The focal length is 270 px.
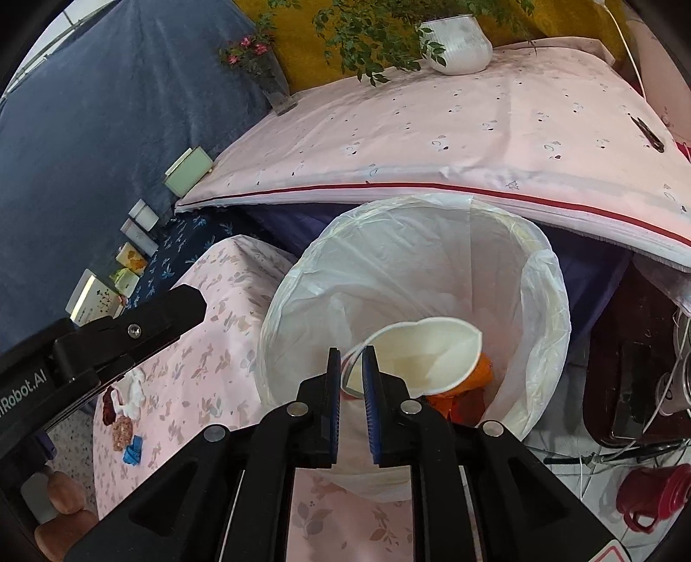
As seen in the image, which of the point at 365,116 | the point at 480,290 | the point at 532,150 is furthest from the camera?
the point at 365,116

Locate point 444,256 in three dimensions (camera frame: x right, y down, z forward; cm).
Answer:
(11.0, -3.9, 28.7)

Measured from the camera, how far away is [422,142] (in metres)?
0.266

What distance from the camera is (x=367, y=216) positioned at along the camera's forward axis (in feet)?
0.891

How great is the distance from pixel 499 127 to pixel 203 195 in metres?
0.702

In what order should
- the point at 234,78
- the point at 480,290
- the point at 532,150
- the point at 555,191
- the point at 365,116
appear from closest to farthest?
the point at 555,191 < the point at 532,150 < the point at 480,290 < the point at 365,116 < the point at 234,78

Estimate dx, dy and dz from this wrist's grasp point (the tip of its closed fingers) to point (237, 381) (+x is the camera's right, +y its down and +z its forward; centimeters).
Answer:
(-10.9, 5.3, 10.8)

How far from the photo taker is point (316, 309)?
0.289 meters

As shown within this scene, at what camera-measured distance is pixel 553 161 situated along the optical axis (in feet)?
0.539

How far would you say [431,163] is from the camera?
0.763 feet

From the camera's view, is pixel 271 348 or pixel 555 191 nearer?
pixel 555 191

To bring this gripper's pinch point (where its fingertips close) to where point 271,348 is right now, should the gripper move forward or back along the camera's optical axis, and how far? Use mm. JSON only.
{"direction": "forward", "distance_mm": 103}

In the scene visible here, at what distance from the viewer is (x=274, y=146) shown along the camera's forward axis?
1.867ft

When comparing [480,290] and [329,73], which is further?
[329,73]

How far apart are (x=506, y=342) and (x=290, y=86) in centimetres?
127.3

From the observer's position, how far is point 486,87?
1.004 ft

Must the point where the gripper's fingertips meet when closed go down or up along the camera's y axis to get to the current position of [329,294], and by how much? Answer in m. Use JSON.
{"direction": "up", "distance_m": 0.032}

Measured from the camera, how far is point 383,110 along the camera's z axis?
15.53 inches

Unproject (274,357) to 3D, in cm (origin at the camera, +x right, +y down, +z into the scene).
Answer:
(-6.6, 6.0, 22.9)

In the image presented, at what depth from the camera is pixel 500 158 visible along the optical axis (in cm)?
19.5

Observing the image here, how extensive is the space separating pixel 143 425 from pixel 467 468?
44.2 centimetres

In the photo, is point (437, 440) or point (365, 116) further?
point (365, 116)

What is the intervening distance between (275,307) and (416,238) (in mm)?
166

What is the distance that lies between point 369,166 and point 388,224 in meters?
0.071

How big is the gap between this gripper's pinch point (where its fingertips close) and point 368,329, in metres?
0.230

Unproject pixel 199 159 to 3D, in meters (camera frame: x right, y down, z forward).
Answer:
(-0.535, -0.475, 0.779)

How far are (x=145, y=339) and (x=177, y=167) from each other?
3.155ft
